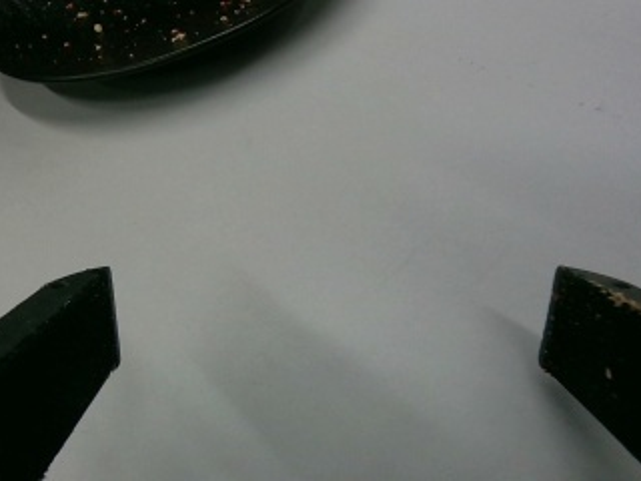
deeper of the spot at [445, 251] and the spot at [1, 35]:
the spot at [1, 35]
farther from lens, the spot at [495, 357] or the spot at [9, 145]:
the spot at [9, 145]
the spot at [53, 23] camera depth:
9 in
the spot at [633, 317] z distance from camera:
3 in
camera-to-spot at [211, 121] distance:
7 in
